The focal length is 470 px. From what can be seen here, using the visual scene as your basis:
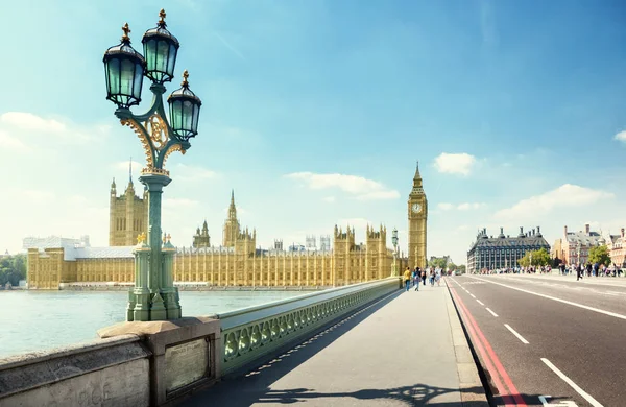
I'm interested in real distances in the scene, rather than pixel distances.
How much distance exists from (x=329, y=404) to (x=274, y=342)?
4.35m

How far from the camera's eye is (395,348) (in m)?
10.7

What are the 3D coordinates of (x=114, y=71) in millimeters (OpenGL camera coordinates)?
(-2851, 1893, -6809)

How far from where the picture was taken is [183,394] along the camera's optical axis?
6.70m

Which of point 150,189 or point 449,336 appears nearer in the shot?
point 150,189

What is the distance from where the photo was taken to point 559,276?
72.6 metres

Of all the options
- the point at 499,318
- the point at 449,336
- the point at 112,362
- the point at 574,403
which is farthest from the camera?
the point at 499,318

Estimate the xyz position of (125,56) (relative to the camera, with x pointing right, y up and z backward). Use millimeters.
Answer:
(-2664, 2085, -6750)

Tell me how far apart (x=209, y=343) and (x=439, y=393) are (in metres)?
3.59

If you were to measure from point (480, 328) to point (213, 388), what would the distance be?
972cm

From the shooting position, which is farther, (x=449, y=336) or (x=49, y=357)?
(x=449, y=336)

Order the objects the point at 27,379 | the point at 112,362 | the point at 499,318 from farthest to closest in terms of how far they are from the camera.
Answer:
1. the point at 499,318
2. the point at 112,362
3. the point at 27,379

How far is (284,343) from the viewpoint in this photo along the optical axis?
445 inches

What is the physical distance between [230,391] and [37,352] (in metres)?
3.21

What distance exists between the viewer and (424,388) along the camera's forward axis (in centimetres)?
717

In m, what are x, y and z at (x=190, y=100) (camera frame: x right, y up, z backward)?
(-2.14, 1.79, -8.27)

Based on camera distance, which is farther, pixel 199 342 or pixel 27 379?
pixel 199 342

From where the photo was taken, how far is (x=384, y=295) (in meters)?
31.3

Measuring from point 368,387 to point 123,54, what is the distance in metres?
6.10

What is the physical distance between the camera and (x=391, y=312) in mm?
19156

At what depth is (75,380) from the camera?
492 centimetres

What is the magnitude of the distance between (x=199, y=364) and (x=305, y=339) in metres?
5.38

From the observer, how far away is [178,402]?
6555 millimetres
